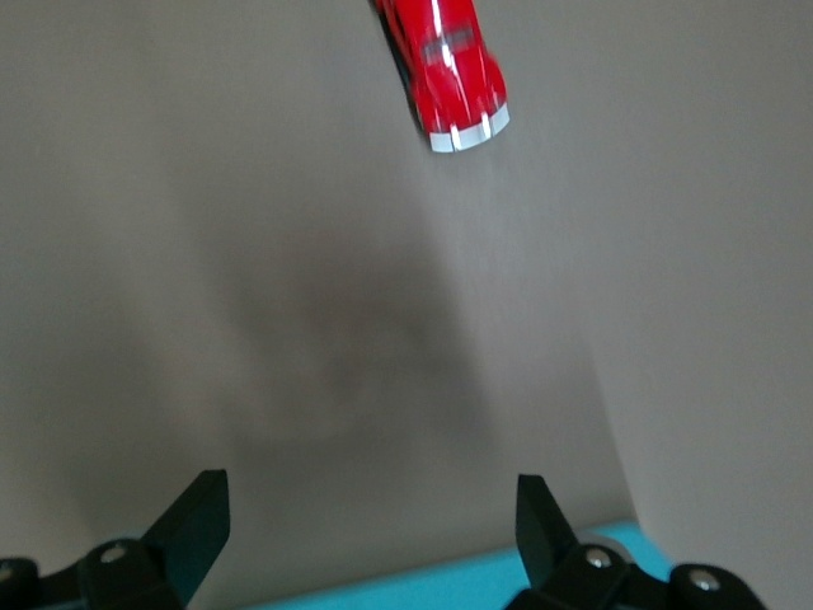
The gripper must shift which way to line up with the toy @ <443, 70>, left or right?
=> Right, judging by the image.
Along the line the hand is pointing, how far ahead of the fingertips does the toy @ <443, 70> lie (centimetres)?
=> 9.4 centimetres or so.
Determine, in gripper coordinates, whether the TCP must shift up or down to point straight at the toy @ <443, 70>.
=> You'd move up.
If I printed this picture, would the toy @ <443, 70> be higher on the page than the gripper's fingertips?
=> Yes.
